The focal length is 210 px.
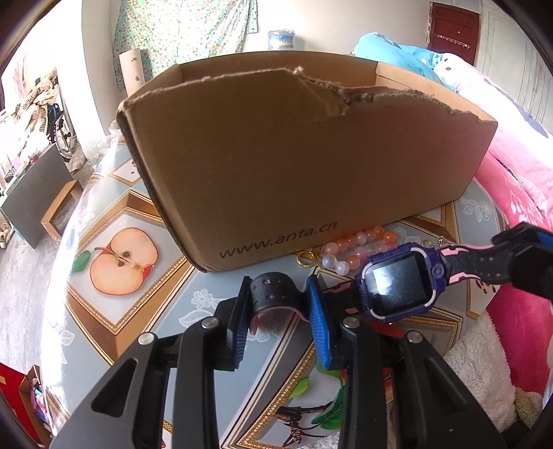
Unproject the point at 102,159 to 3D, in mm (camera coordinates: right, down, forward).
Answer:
(-282, -120, 243)

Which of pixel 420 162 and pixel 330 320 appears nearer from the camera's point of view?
pixel 330 320

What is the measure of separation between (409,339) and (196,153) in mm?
106

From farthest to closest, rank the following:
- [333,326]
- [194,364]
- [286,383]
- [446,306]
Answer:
1. [446,306]
2. [286,383]
3. [333,326]
4. [194,364]

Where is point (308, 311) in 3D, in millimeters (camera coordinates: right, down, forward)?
(16, 40, 105)

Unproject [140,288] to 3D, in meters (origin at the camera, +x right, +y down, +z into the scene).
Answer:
(-0.100, 0.039, 0.129)

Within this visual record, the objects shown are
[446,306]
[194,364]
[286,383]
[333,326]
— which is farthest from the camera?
[446,306]

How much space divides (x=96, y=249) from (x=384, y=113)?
0.235 m

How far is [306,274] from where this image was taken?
142 mm

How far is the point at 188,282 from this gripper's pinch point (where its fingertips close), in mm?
61

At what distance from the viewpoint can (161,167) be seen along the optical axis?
0.226 ft

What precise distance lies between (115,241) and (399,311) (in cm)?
21.9

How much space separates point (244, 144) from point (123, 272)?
0.459ft

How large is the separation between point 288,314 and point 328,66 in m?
0.301

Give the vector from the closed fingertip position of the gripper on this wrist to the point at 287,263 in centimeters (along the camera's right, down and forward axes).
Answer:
(0.7, -1.5, 1.7)

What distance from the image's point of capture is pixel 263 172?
87 millimetres

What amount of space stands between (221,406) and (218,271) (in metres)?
0.090

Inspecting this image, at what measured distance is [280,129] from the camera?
73 mm

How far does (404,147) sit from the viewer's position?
0.316 feet

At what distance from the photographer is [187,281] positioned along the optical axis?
0.136 m

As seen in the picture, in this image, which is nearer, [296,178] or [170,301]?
[296,178]

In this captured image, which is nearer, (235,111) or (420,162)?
(235,111)

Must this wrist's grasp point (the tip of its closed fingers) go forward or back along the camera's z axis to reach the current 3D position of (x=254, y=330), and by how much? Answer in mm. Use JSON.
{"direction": "back", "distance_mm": 23}

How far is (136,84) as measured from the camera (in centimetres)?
113.9

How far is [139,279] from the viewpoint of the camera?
13.3 cm

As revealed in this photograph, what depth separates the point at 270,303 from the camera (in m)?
0.099

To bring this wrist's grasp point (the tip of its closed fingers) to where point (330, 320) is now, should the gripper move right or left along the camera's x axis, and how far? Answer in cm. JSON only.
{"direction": "right", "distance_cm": 2.2}
